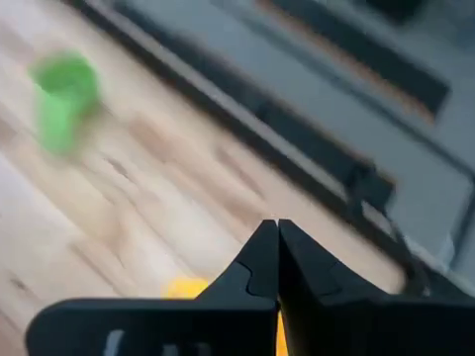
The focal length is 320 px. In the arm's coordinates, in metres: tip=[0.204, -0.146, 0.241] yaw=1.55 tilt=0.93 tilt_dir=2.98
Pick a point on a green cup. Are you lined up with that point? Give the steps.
Green cup: pixel (64, 75)
Where the gripper would land, going straight down: (206, 331)
Error right in the picture ≈ -0.210 m
Error up in the picture ≈ 0.297 m
Picture right, in the arm's axes = (cos(yaw), sin(yaw)) = (cos(1.55), sin(1.55)) = (0.021, 1.000)
Picture up, in the arm's axes = (-sin(yaw), cos(yaw)) = (-1.000, 0.021)
Move = error right × picture right + error up × picture up = -0.210 × (0.021, 1.000) + 0.297 × (-1.000, 0.021) = (-0.301, -0.204) m
New position = tip + move = (0.204, -0.146) + (-0.301, -0.204) = (-0.097, -0.350) m
Length of the move = √((-0.301)² + (-0.204)²) = 0.364 m
Lined up (within 0.02 m)? 0.364 ≥ 0.02, so no
